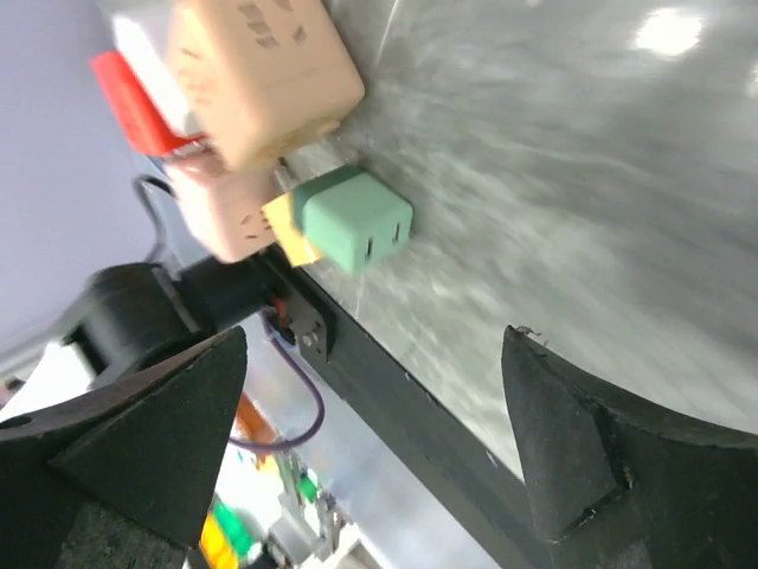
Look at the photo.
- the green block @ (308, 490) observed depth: 32 in
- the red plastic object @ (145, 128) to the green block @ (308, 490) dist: 28 in
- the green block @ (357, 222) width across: 2 in
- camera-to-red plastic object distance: 11 in
